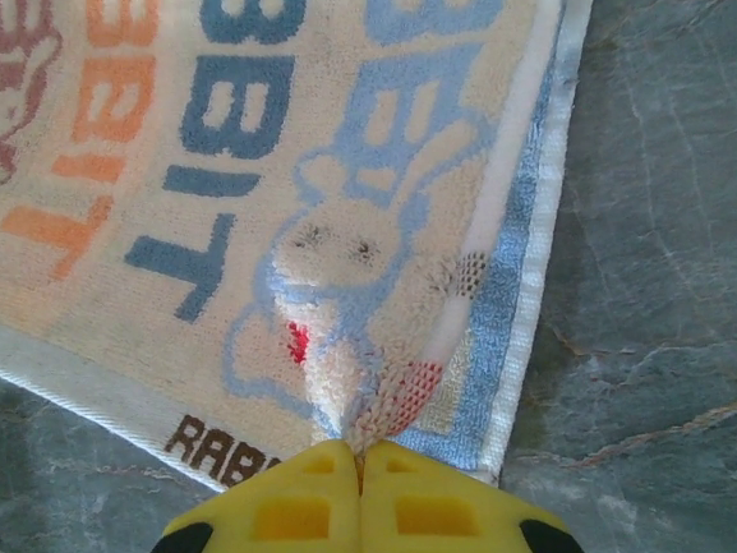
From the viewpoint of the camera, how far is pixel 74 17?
19.3cm

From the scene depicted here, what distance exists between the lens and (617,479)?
0.126 m

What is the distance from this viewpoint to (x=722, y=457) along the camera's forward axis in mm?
118

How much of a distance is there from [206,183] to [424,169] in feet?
0.238

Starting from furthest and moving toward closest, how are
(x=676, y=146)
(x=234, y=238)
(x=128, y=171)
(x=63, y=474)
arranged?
1. (x=63, y=474)
2. (x=128, y=171)
3. (x=234, y=238)
4. (x=676, y=146)

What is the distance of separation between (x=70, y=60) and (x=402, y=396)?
0.623 ft

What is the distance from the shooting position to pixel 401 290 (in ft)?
0.392

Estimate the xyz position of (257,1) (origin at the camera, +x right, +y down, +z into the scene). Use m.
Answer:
(-0.036, -0.088, 0.159)

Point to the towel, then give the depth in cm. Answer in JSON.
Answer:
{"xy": [268, 167], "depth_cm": 15.3}

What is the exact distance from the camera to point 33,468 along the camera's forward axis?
22.6 centimetres

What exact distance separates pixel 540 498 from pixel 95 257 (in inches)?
6.23

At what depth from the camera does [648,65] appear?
0.400 feet

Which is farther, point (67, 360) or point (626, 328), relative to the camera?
point (67, 360)

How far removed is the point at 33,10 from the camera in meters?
0.201

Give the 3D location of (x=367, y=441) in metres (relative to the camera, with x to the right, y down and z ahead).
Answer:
(0.000, 0.030, 0.090)

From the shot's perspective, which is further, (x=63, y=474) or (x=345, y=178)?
(x=63, y=474)

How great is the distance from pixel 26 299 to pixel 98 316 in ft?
0.125

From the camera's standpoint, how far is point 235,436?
0.117m
